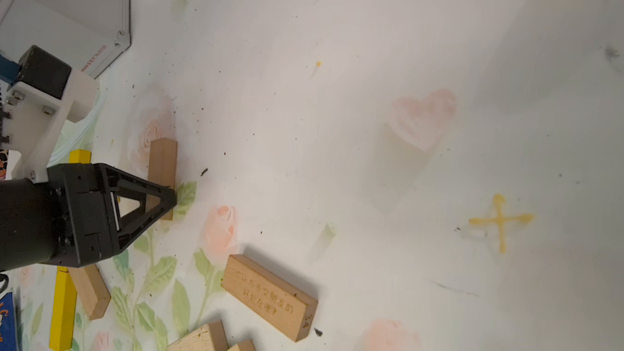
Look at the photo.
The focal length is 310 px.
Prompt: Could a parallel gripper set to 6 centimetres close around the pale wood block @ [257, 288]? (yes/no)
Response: Yes.

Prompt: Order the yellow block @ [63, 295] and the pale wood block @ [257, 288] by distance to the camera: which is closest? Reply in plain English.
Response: the pale wood block

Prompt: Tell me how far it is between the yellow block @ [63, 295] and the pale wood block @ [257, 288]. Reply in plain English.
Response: That's roughly 33.0 centimetres.

